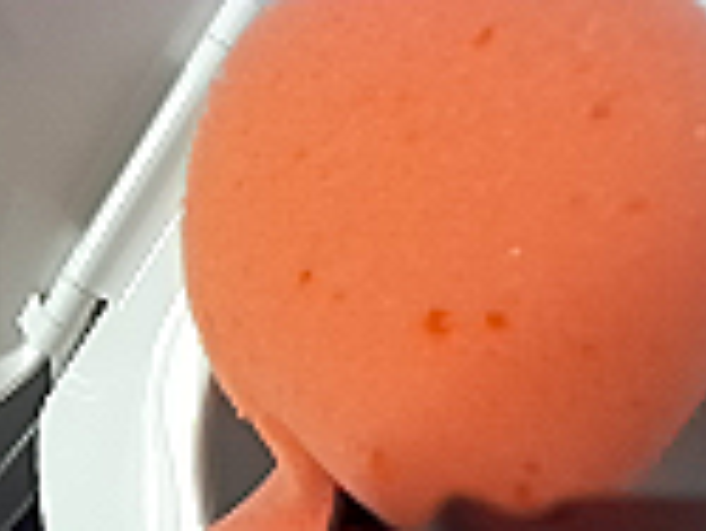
Query: Let me know the depth of the spot at (166, 25). A rough figure will do.
Result: about 21 centimeters
Query: Guess how far the spot at (189, 48) is from the lens. A rough figure will do.
Result: about 22 centimeters
Query: How far apart, point to point, are the spot at (115, 364) and the spot at (93, 104)? A rough figure will do.
Result: about 12 centimeters
Query: From the camera, how far is the spot at (81, 313)? A rough figure will do.
Result: about 23 centimeters
Query: the depth at the spot at (36, 262)? A rough figure will do.
Result: about 23 centimeters
Query: Camera distance of the spot at (115, 364)? A rough figure will do.
Result: about 23 centimeters
Query: Find the distance between the spot at (93, 104) and the camera. A rough figure will do.
Result: about 21 centimeters
